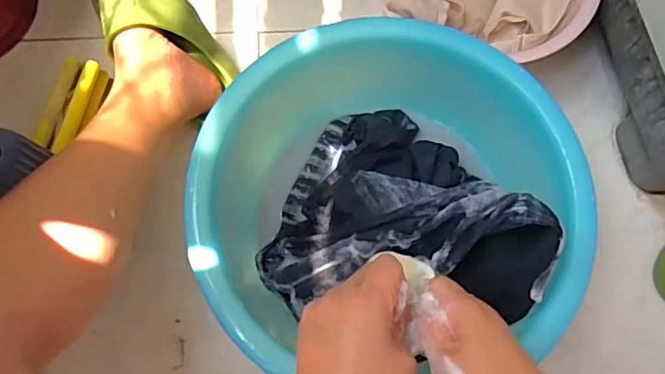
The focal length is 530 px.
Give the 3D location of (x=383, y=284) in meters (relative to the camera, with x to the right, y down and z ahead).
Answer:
(0.034, 0.064, 0.351)

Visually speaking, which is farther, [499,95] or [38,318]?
[499,95]

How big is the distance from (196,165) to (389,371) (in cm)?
27.5

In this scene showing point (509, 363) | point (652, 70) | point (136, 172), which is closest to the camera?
point (509, 363)

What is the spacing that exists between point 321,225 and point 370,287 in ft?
0.644

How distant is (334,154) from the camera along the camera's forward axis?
0.624 m

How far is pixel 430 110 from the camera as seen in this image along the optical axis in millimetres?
630

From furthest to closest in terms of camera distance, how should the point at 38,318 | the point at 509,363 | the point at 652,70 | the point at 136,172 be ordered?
the point at 652,70, the point at 136,172, the point at 38,318, the point at 509,363

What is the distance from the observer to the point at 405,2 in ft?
1.864

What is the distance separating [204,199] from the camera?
19.49 inches

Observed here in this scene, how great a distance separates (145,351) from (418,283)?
33.5 centimetres

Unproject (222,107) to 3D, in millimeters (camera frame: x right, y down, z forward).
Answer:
(-107, -77, 515)

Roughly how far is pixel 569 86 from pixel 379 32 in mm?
300

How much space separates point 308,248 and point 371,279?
165mm

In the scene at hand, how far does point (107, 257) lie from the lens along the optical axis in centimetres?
43.3

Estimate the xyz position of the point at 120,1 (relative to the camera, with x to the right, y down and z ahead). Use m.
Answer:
(-0.235, -0.205, 0.585)

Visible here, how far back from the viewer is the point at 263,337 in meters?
0.469

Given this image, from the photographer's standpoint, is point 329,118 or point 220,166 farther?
point 329,118

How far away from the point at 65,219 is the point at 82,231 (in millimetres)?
16

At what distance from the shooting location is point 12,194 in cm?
43.5

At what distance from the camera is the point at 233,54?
68.0cm

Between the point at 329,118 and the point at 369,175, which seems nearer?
the point at 369,175

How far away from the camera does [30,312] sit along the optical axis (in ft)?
1.226
